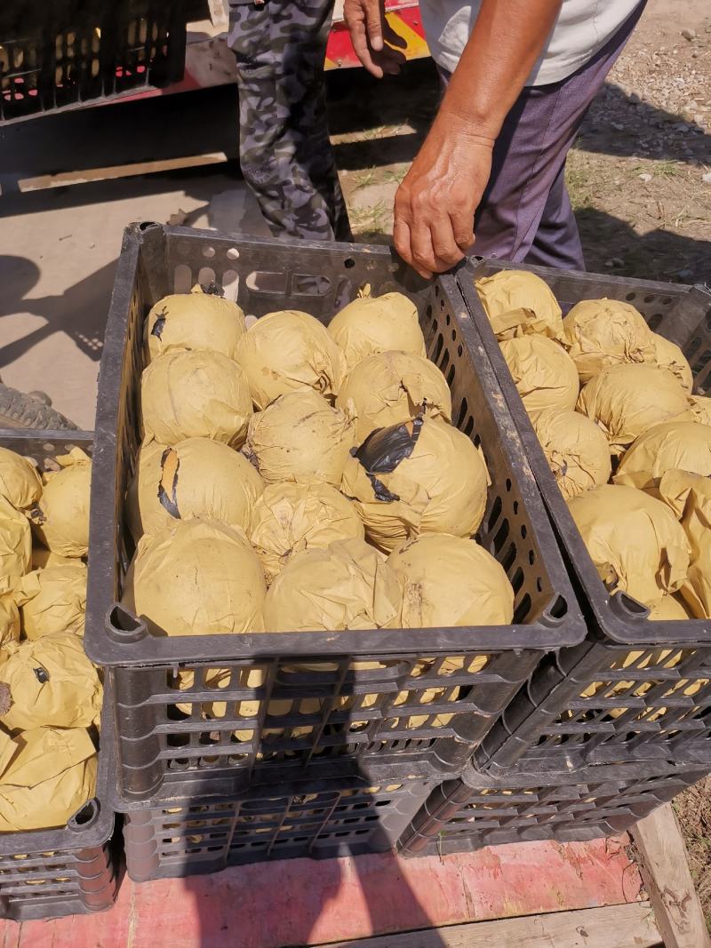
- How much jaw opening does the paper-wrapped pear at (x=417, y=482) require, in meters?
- 0.115 meters
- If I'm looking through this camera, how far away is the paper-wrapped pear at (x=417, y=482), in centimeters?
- 66.3 centimeters
